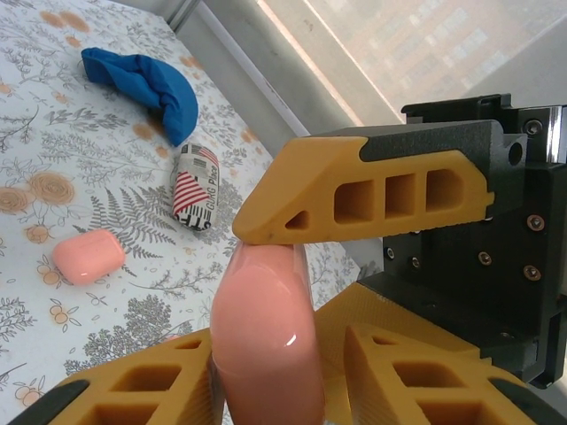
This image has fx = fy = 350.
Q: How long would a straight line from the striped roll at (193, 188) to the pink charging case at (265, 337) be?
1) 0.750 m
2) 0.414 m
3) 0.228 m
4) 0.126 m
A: 2
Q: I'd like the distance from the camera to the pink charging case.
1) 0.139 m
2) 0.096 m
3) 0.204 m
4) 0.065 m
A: 4
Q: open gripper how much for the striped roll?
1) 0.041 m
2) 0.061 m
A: 2
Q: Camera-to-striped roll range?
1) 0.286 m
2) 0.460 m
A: 2
